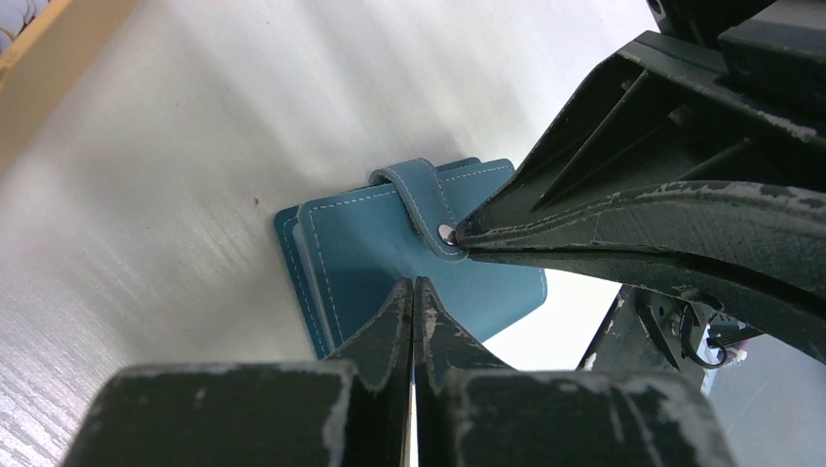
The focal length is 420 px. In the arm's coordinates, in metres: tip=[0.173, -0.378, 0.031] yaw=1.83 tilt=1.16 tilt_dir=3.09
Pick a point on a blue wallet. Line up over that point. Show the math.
Blue wallet: pixel (359, 238)
Where the gripper would land: (414, 287)
Error right in the picture ≈ -0.020 m
Error up in the picture ≈ 0.017 m
Picture right, in the arm's axes = (cos(yaw), sin(yaw)) = (cos(1.83), sin(1.83)) = (-0.256, 0.967)
Picture up, in the arm's axes = (-sin(yaw), cos(yaw)) = (-0.967, -0.256)
Move = error right * picture right + error up * picture up = -0.020 * (-0.256, 0.967) + 0.017 * (-0.967, -0.256) = (-0.011, -0.024) m
Target = tip + move = (0.173, -0.378) + (-0.011, -0.024) = (0.162, -0.402) m
Distance to move = sqrt((-0.011)^2 + (-0.024)^2) = 0.026 m
Lined up before the move (within 0.02 m)? 0.026 >= 0.02, so no
